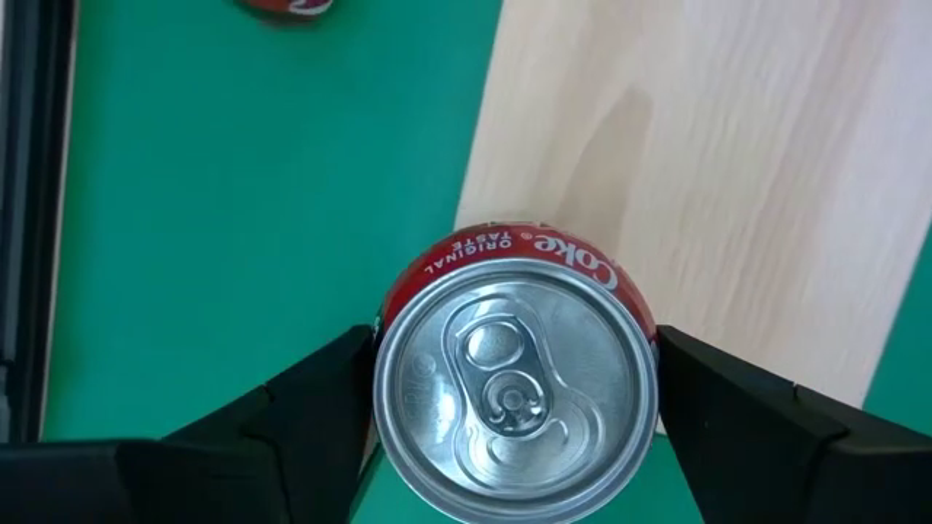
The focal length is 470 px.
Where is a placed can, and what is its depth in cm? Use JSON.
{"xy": [516, 366], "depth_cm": 8.9}
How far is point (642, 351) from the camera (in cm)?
8.7
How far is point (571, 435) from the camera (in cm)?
9.0
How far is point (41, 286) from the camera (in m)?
0.272
